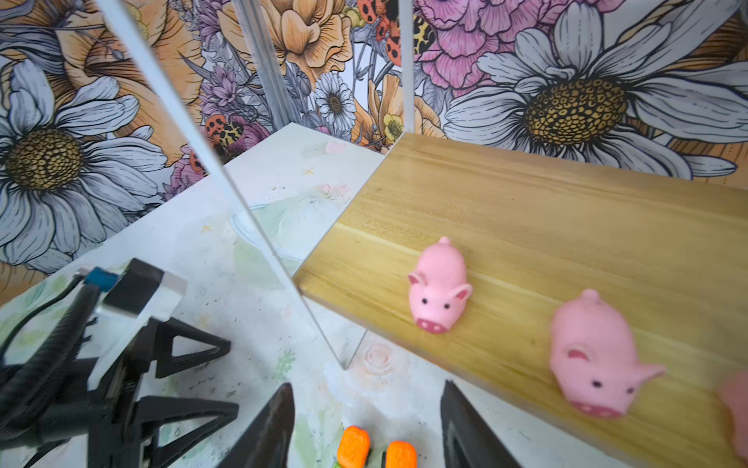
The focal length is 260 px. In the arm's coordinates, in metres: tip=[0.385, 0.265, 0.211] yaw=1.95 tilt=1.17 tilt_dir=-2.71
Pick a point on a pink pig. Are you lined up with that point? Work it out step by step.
Pink pig: pixel (601, 373)
Going straight down, the gripper lands at: (389, 447)
Gap right in the picture ≈ 0.094 m
Gap up in the picture ≈ 0.008 m
Picture right, in the arm's axes = (cos(yaw), sin(yaw)) = (cos(1.95), sin(1.95)) = (-0.370, 0.929)
Picture up, in the arm's axes = (-sin(yaw), cos(yaw)) = (-0.929, -0.370)
Move = gap right * picture right + gap up * picture up = 0.094 * (-0.370, 0.929) + 0.008 * (-0.929, -0.370) = (-0.042, 0.084) m
New position = tip + move = (0.385, 0.265) + (-0.042, 0.084) = (0.343, 0.349) m
Length of the move = sqrt((-0.042)^2 + 0.084^2) = 0.094 m
Lined up (within 0.02 m)? 0.094 >= 0.02, so no
